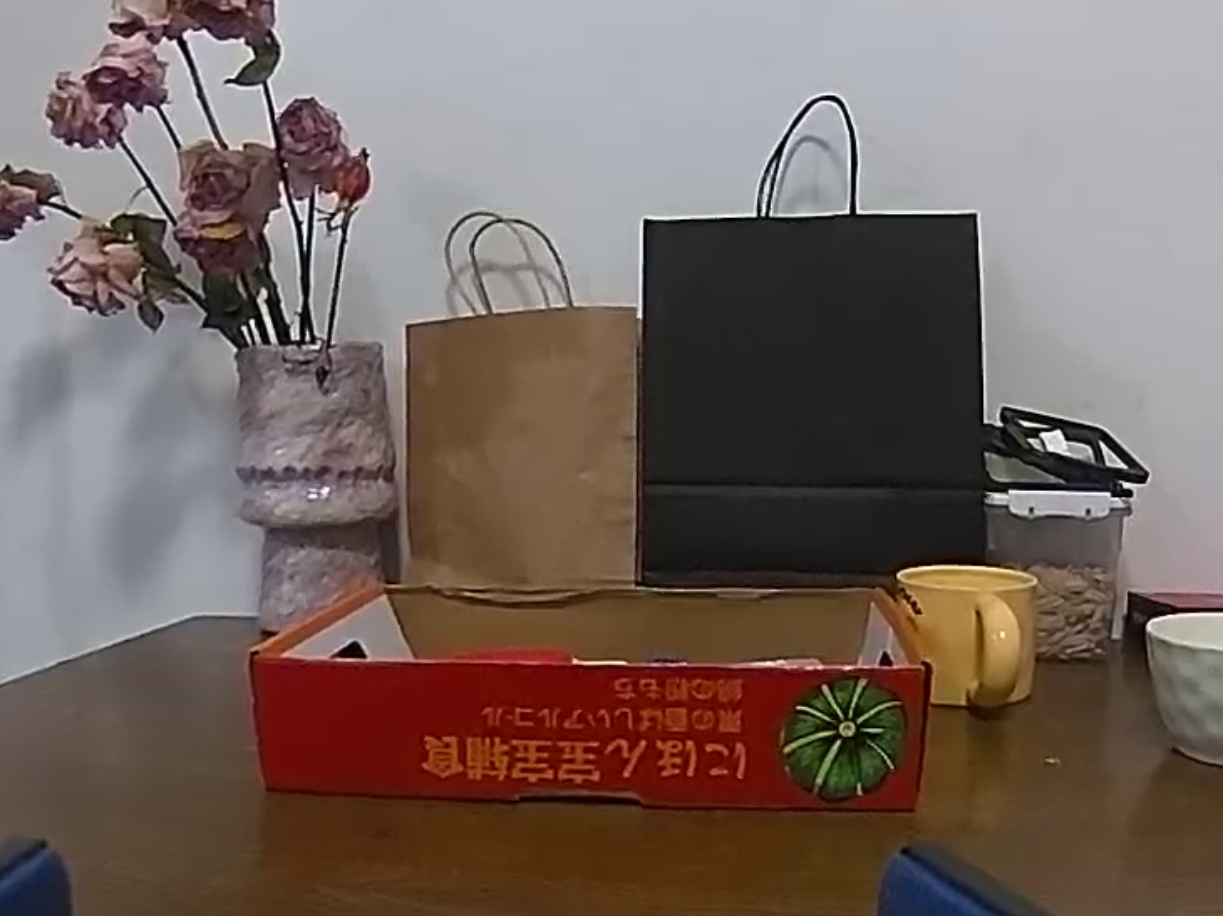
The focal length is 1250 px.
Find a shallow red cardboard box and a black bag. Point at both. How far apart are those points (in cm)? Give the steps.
Shallow red cardboard box: pixel (676, 699), depth ≈ 56.2 cm
Black bag: pixel (815, 374), depth ≈ 86.2 cm
Difference in the image plane ≈ 24.5 cm
Depth difference = 86.2 - 56.2 = 30.0 cm
Distance = sqrt(difference in the image plane^2 + depth difference^2) = sqrt(24.5^2 + 30.0^2) = 38.7 cm
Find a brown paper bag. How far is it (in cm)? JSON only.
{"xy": [518, 473], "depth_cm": 98.3}
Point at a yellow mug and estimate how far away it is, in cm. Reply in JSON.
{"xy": [974, 608], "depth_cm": 71.6}
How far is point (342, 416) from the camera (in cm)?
98.2
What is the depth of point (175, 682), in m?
0.85
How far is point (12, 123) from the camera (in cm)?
116.5
